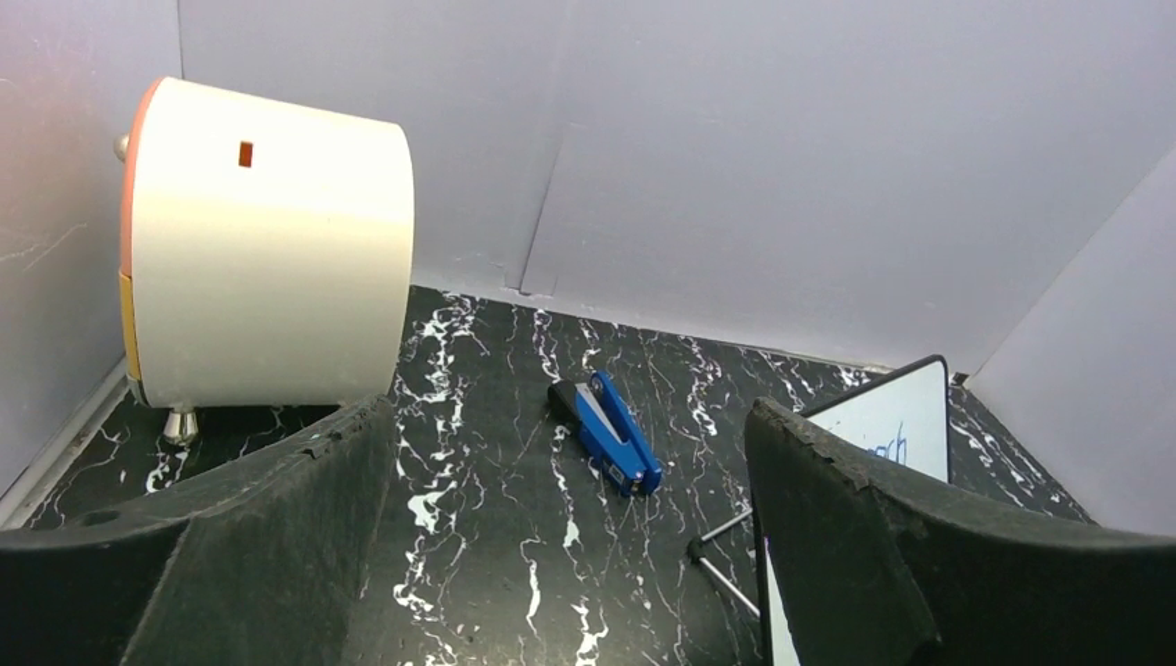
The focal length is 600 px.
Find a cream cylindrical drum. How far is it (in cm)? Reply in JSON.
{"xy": [266, 186], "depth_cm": 38.1}
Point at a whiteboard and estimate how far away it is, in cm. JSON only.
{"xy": [888, 416], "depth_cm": 48.2}
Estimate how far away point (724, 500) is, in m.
0.601
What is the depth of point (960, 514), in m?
0.075
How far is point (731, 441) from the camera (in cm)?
68.2
